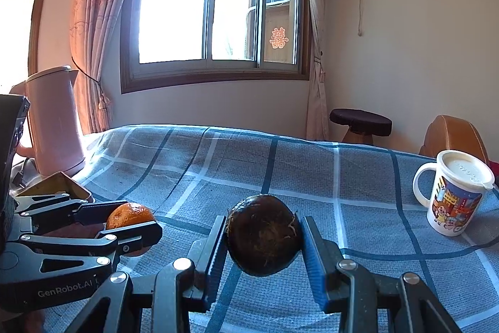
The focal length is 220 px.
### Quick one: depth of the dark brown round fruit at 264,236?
101 millimetres

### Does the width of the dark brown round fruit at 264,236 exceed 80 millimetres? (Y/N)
N

